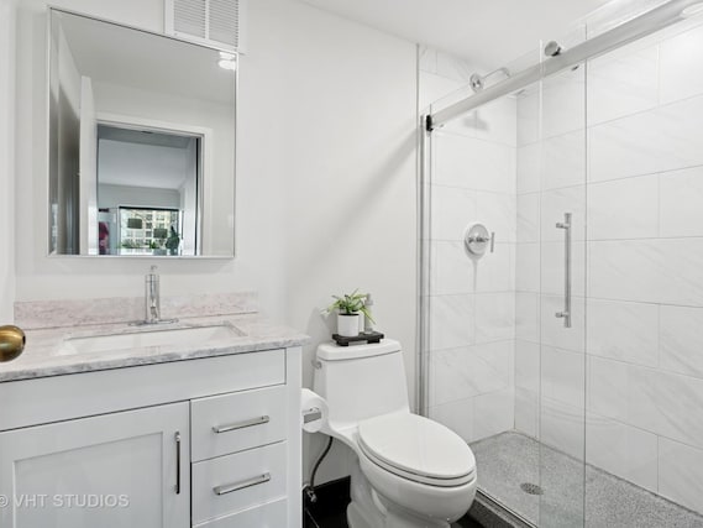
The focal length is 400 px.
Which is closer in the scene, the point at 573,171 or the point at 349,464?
the point at 573,171

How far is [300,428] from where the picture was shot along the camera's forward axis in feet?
4.14

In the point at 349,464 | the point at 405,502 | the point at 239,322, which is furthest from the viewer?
the point at 349,464

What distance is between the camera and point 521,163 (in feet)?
7.21

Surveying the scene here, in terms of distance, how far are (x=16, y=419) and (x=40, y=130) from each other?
0.98 meters

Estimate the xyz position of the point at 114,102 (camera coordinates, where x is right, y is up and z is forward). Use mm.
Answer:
(-882, 602, 1483)

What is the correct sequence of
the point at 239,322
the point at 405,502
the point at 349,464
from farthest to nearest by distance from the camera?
the point at 349,464
the point at 239,322
the point at 405,502

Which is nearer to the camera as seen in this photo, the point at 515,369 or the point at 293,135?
the point at 293,135

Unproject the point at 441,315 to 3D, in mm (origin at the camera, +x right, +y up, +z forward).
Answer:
(487, -281, 2174)

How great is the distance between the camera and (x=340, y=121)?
6.29 feet

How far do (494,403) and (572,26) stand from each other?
180cm

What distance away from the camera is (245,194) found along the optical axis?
1.70 m

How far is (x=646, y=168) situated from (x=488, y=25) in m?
1.00

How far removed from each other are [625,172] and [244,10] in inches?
72.2

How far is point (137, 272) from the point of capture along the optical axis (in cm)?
151

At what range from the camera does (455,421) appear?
2174 millimetres

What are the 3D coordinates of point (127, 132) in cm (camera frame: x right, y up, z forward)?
(-84, 49, 150)

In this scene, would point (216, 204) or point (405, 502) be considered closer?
point (405, 502)

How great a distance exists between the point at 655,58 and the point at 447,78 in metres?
0.95

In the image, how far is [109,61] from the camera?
1.47 metres

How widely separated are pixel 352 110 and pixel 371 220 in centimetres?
54

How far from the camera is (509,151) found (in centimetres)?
222

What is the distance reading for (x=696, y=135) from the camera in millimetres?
1644
